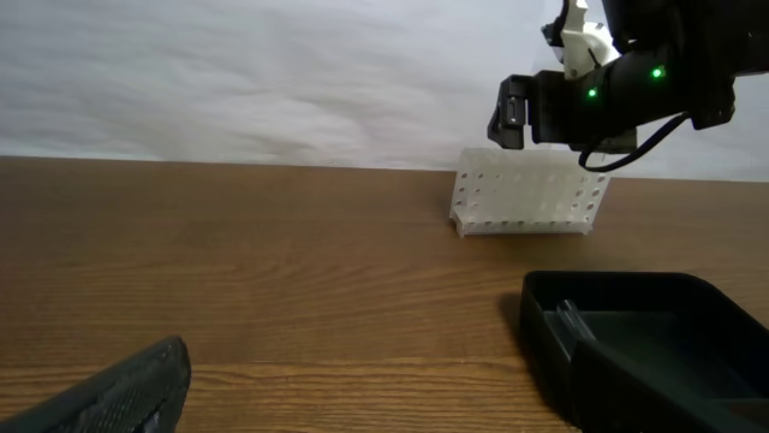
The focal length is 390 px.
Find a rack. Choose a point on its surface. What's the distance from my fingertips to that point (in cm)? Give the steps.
Where the fingertips would meet: pixel (377, 361), depth ≈ 9.7 cm
Rack: pixel (529, 199), depth ≈ 46.6 cm
Ahead = object depth - fingertip depth = 46.6 - 9.7 = 36.9 cm
Right of the fingertips ≈ 18.2 cm
Down from the fingertips ≈ -5.8 cm
Straight-line distance = √(ahead² + right² + down²) = √(36.9² + 18.2² + (-5.8)²) = 41.6 cm
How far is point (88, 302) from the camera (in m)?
0.340
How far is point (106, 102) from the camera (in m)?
0.559
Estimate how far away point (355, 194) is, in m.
0.555
